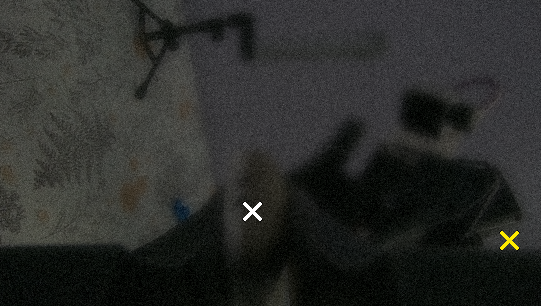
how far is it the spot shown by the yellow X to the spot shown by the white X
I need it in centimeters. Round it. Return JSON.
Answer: {"value_cm": 97}
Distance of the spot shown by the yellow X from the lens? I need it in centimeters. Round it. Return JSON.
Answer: {"value_cm": 82}
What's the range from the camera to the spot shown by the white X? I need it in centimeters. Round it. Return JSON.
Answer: {"value_cm": 10}
